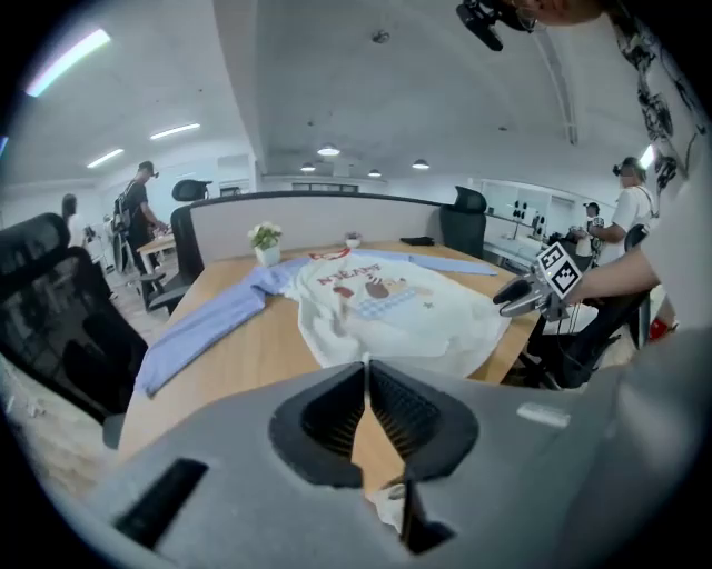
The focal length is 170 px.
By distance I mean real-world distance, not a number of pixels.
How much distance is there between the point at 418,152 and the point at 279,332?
22.405 ft

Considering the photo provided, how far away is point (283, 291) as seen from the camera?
15.23 inches

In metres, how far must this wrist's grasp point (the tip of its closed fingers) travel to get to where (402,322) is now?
0.222

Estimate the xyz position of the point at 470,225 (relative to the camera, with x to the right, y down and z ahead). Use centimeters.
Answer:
(79.8, -41.7, 108.4)

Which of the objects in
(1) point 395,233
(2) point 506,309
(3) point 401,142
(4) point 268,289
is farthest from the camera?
(3) point 401,142

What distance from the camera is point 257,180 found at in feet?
13.192

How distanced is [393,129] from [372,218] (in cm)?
510.9

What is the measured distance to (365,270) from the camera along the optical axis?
21.21 inches

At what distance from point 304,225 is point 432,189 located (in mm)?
6515

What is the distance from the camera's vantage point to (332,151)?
3.444m

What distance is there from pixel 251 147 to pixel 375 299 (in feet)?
13.809

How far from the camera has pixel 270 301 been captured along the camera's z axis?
0.358m

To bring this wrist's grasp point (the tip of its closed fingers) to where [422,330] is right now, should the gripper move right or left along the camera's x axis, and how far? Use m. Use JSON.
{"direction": "right", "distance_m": 0.106}

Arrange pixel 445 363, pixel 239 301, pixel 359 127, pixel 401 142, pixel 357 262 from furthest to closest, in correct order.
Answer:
pixel 401 142 > pixel 359 127 > pixel 357 262 > pixel 239 301 > pixel 445 363

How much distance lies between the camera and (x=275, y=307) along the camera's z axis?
1.121 feet

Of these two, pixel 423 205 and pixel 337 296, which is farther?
pixel 423 205

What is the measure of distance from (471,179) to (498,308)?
6444mm

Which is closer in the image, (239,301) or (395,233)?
(239,301)

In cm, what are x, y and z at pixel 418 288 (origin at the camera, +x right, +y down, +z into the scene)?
(15.6, 1.9, 44.6)

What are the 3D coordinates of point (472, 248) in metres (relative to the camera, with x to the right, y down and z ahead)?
(0.833, -0.250, 1.127)

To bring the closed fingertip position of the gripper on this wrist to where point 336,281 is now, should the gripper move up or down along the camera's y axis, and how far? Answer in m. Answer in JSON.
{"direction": "up", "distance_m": 0.053}

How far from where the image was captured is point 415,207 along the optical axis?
0.966 meters

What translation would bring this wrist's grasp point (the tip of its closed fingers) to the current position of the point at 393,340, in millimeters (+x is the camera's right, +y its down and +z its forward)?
(46, 48, 164)

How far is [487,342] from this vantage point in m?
0.264

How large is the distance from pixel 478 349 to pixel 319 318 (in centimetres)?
30.0

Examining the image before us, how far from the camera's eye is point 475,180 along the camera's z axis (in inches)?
183.58

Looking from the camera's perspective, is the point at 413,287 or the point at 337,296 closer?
the point at 337,296
